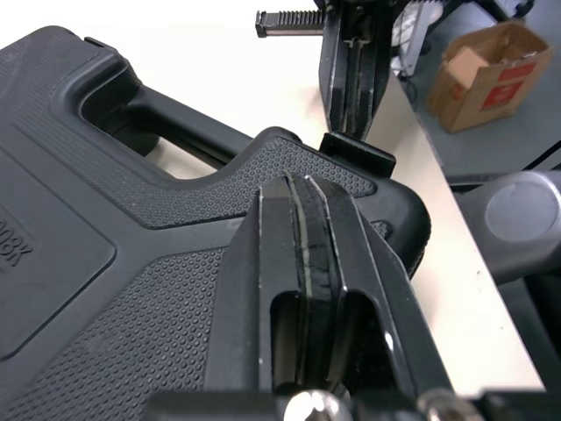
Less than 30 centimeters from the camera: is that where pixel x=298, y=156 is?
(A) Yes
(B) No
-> A
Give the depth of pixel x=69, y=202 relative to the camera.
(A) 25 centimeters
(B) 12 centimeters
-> B
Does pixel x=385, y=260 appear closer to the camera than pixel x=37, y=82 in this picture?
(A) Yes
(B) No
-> A
